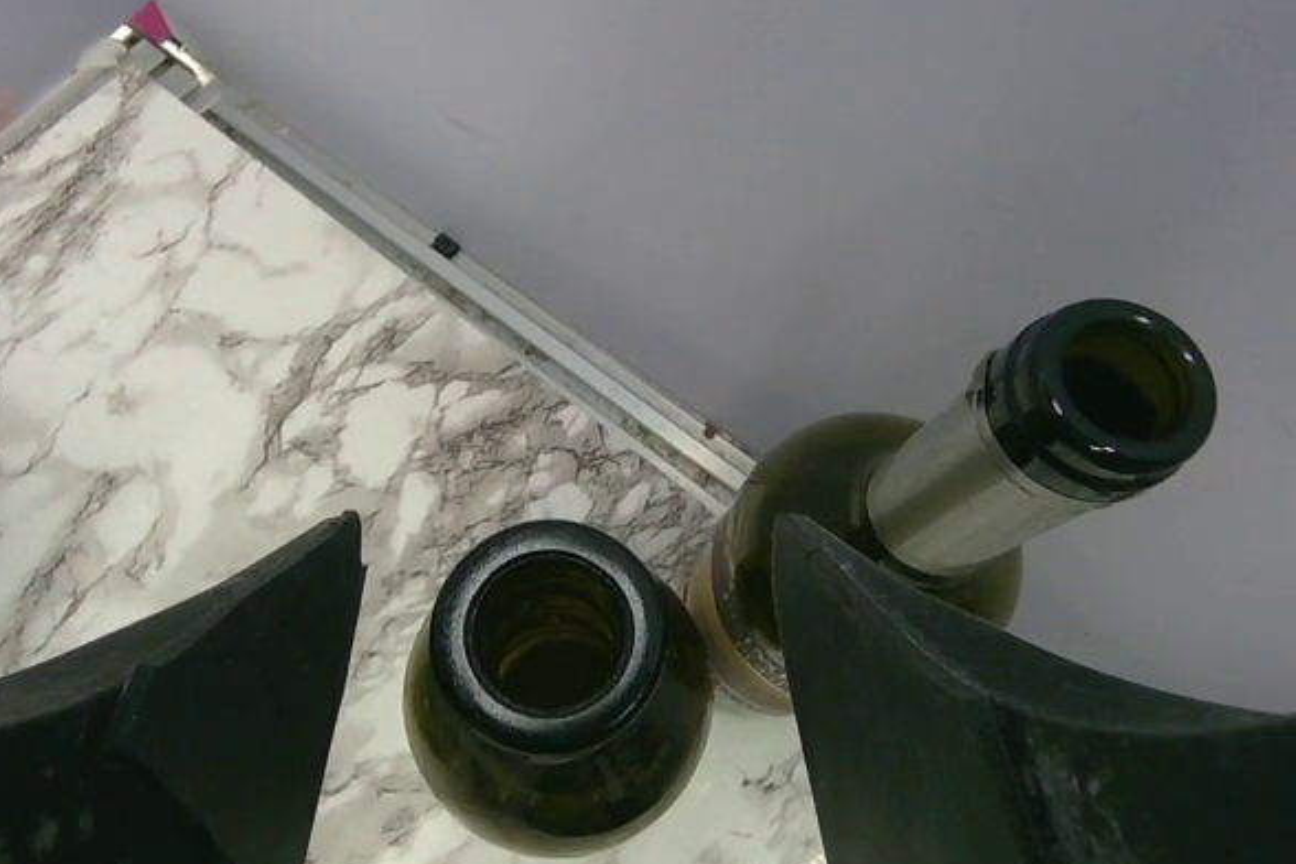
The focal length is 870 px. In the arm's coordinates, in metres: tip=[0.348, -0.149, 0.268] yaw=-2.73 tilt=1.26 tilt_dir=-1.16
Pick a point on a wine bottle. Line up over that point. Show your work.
Wine bottle: pixel (1087, 411)
Spot straight below the gripper: (590, 689)
Gap right in the picture ~ 0.079 m
Gap up in the picture ~ 0.011 m
Picture right, in the arm's axes = (cos(yaw), sin(yaw)) = (cos(-2.73), sin(-2.73)) = (-0.916, -0.400)
Picture up, in the arm's axes = (-sin(yaw), cos(yaw)) = (0.400, -0.916)
Move = gap right * picture right + gap up * picture up = 0.079 * (-0.916, -0.400) + 0.011 * (0.400, -0.916) = (-0.068, -0.042) m
Target = tip + move = (0.348, -0.149) + (-0.068, -0.042) = (0.280, -0.191) m
Distance to move = sqrt((-0.068)**2 + (-0.042)**2) = 0.080 m
Lined up to begin with (within 0.02 m)? 0.080 >= 0.02, so no
